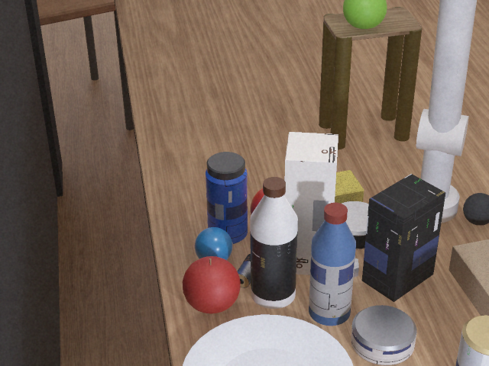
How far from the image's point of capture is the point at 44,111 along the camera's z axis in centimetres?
245.5

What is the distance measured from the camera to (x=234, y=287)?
1.211 m

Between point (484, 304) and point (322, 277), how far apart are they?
234 mm

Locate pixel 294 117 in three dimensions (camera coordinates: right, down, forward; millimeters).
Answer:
(94, -123, 1667)

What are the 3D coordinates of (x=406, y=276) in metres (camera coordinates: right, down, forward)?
(0.227, 0.132, 1.245)

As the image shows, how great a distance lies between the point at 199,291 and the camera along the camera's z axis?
1.197 meters

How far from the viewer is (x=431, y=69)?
1.818 metres

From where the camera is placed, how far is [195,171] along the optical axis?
1.525 meters

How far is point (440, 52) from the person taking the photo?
1222mm

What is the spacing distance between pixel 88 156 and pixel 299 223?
1.663 meters

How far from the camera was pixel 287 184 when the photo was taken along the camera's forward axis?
1.212 m

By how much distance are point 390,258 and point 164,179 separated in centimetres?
45.6

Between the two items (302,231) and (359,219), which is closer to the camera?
(302,231)

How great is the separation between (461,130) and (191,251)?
1.455 ft

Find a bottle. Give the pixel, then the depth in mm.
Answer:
(273, 247), 1182 mm

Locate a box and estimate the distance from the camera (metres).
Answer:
(309,186), 1.210 metres

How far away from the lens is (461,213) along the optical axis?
142.2 centimetres

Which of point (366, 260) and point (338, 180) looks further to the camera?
point (338, 180)

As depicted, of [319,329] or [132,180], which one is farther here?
[132,180]
